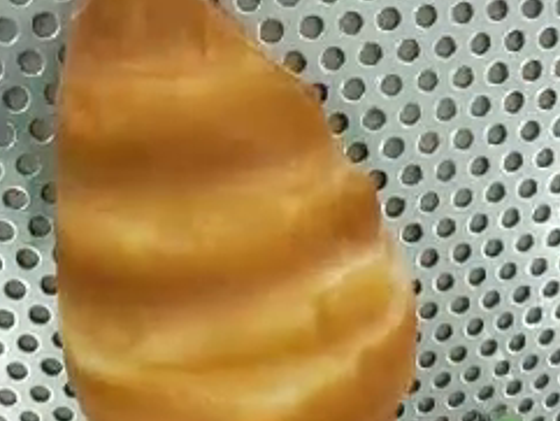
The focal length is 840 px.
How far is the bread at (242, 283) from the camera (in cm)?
15.2
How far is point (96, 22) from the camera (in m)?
0.139
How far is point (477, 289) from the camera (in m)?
0.193
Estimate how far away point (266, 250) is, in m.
0.138
